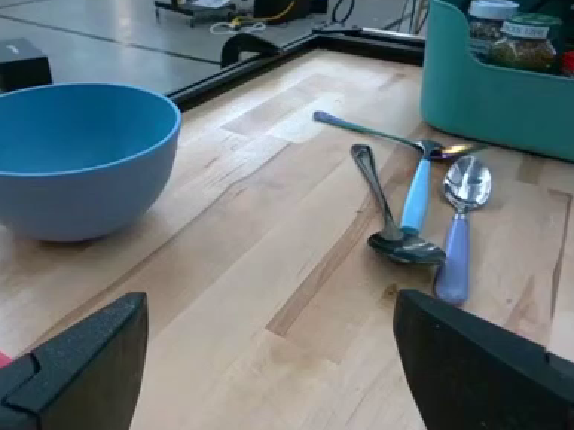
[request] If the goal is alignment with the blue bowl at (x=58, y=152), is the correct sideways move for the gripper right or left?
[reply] left
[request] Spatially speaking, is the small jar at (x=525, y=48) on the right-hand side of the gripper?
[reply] yep
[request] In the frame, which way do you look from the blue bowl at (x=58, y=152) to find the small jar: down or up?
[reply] up
